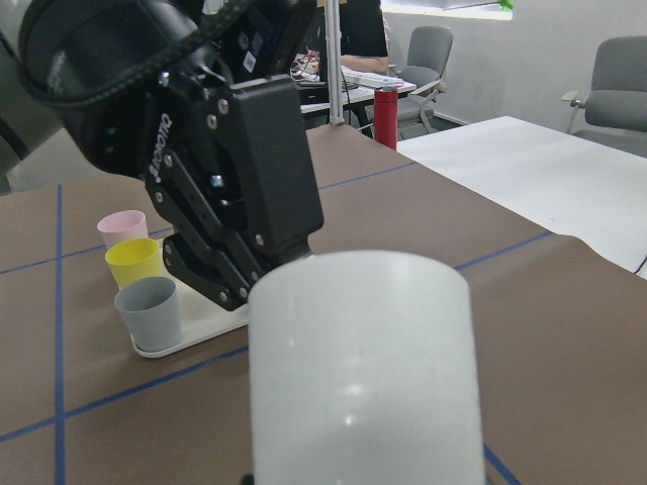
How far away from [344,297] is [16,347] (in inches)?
27.88

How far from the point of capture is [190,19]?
222 millimetres

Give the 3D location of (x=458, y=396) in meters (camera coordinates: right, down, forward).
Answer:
(0.035, 0.041, 0.122)

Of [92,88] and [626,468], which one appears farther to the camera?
[626,468]

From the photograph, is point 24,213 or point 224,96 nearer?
point 224,96

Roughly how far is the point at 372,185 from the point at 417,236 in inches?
9.43

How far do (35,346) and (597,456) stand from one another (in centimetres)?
71.1

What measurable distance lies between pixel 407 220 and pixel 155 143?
71.1 centimetres

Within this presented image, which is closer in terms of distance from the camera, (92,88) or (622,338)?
(92,88)

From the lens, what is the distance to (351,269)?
4.99 inches

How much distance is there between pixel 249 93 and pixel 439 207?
0.800 m

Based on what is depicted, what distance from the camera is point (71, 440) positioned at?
0.520 metres

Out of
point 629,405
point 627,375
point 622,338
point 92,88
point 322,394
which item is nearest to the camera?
point 322,394

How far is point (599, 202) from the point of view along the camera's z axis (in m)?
1.124

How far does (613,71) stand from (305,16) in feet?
8.758

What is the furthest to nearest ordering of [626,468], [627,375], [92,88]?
[627,375]
[626,468]
[92,88]

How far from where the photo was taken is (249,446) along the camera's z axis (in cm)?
50.0

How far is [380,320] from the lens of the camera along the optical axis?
122 mm

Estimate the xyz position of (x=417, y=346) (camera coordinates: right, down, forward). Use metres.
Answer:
(0.024, 0.027, 0.121)

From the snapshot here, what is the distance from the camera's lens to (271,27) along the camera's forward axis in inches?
8.18

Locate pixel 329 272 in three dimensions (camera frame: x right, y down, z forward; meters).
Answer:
(0.001, 0.009, 0.127)

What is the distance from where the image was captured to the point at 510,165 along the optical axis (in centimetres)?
134.8

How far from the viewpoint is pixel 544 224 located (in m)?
1.050
